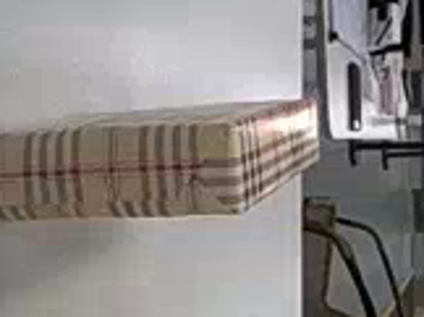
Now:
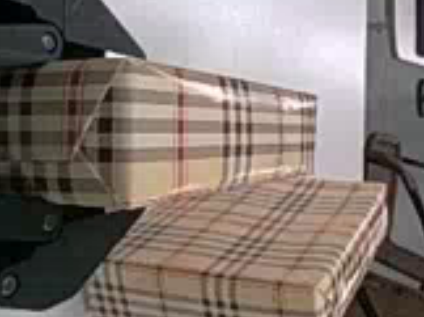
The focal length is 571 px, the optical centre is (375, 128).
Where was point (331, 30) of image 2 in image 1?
hidden
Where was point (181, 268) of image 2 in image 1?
out of view
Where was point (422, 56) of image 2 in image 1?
[355, 130]
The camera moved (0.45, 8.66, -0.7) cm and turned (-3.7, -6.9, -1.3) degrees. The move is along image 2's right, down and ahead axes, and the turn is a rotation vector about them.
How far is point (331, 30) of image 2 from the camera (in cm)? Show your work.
In image 1: hidden, so can't triangulate
Estimated depth ≈ 51.4 cm
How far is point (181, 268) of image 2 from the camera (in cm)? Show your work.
In image 1: out of view, so can't triangulate
Estimated depth ≈ 21.8 cm
